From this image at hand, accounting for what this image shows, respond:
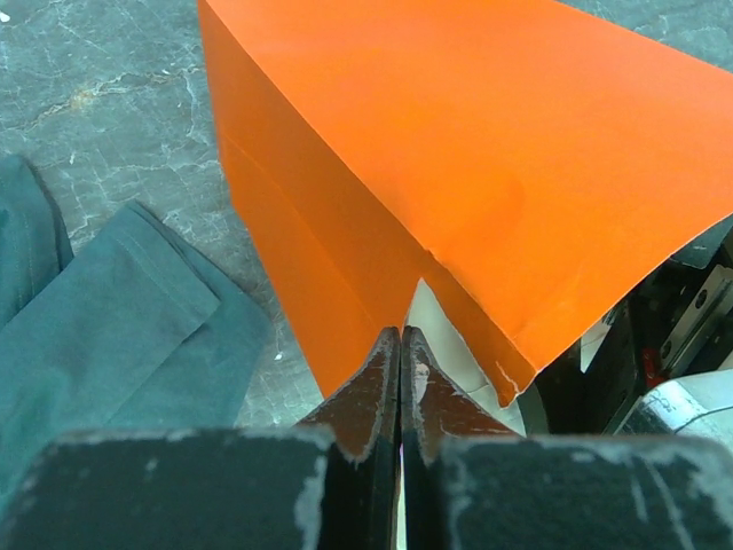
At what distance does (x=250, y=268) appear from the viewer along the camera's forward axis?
1.124 feet

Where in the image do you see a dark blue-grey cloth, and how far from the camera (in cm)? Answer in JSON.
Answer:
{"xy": [63, 321], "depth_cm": 27.3}

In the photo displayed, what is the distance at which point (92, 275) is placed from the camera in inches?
11.29

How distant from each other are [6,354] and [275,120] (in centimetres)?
18.3

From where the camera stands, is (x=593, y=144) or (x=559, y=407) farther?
(x=559, y=407)

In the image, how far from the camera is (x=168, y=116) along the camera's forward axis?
0.328 m

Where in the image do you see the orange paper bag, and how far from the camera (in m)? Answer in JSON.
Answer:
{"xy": [510, 149], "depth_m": 0.142}

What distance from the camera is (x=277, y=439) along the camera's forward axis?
34mm

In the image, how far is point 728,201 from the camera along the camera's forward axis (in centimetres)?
11.0

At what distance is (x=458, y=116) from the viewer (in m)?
0.157

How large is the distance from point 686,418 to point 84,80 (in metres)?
0.353

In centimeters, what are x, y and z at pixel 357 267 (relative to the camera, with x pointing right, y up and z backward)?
(-0.3, 0.3, -17.5)

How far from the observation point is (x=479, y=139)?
148 millimetres

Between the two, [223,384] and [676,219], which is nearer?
[676,219]

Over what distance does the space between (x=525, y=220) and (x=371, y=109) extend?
0.075 m

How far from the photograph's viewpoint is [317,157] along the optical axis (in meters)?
0.179

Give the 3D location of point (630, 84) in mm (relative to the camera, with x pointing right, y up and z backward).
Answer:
(86, 63, -155)

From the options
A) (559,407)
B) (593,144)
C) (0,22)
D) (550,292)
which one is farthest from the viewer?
(0,22)

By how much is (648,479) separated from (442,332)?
104 mm
